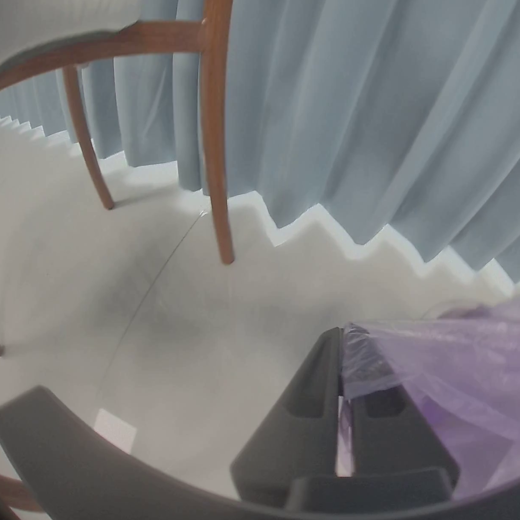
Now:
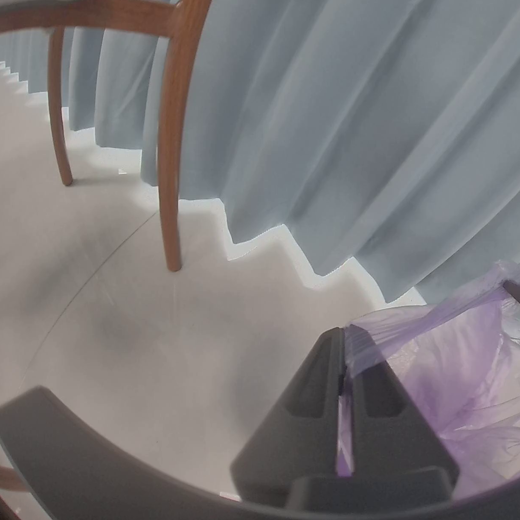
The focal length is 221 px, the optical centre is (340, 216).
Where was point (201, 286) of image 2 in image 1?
[255, 272]
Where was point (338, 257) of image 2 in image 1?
[374, 225]
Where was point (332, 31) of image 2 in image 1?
[336, 19]
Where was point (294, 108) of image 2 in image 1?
[315, 95]
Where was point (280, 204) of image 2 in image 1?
[314, 185]
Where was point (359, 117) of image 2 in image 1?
[373, 92]
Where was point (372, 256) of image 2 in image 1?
[406, 220]
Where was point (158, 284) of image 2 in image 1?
[216, 277]
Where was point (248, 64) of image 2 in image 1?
[261, 62]
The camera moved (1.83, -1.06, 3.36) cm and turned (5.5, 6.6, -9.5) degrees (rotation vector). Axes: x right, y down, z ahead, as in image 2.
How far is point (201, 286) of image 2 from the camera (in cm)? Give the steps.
Same point in image 1: (255, 272)
Lens distortion: too large to triangulate
Depth ≈ 36.1 cm
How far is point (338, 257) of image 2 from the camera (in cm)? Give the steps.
Same point in image 1: (374, 225)
Lens distortion: small
With the camera's turn undone = (374, 225) rotated by (-5.5, -6.6, 9.5) degrees = (345, 250)
Parallax in x = 345 - 338 = 7 px, too small to triangulate
Depth ≈ 45.7 cm
